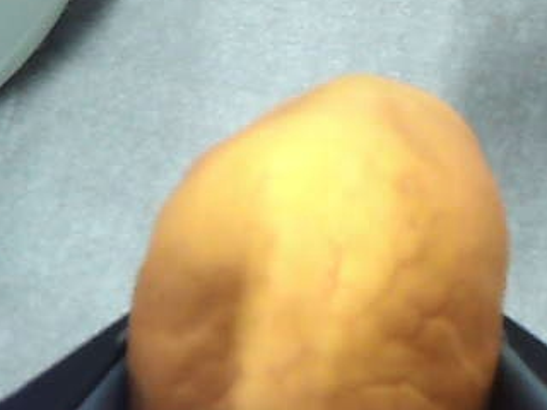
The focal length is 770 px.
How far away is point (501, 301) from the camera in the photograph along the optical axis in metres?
0.11

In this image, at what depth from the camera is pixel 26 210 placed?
1.044 feet

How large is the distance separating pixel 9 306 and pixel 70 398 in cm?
23.5

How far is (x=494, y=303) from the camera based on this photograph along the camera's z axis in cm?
10.4

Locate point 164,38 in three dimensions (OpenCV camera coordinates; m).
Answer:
(-0.044, -0.067, 0.312)

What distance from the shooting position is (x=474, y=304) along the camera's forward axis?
0.10m

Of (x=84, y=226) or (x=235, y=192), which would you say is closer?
(x=235, y=192)

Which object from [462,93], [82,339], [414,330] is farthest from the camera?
[82,339]

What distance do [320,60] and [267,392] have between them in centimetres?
22.5

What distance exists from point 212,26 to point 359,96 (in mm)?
215

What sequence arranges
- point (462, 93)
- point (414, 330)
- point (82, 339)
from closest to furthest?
point (414, 330) → point (462, 93) → point (82, 339)

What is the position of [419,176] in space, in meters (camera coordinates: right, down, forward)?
(0.018, -0.004, 0.096)

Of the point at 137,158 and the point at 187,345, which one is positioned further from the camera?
the point at 137,158

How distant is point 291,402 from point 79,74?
0.26 m

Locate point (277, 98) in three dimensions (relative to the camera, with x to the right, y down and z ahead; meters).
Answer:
(0.002, -0.042, 0.301)

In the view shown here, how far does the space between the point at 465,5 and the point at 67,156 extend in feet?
0.55

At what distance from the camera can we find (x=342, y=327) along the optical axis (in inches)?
3.50

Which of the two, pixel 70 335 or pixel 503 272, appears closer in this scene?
pixel 503 272

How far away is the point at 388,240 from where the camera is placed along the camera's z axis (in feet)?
0.30

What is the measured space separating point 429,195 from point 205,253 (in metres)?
0.03

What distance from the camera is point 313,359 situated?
8.8 centimetres

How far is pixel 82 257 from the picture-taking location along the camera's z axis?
1.024 feet

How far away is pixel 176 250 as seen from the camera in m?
0.10
